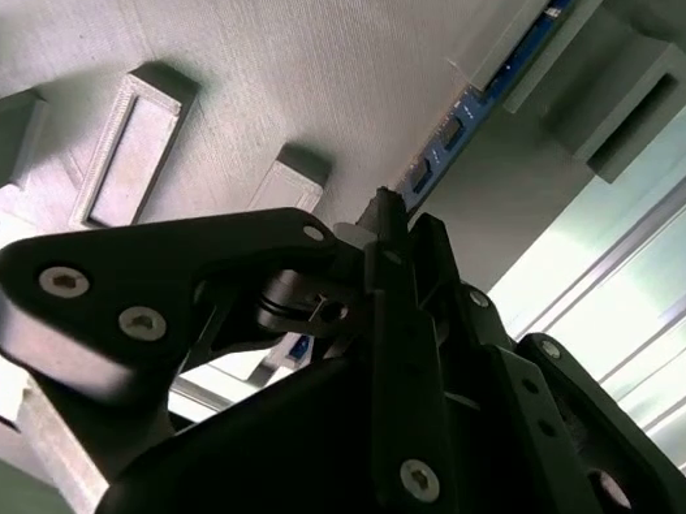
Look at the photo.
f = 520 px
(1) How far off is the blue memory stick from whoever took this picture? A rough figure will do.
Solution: 13 cm
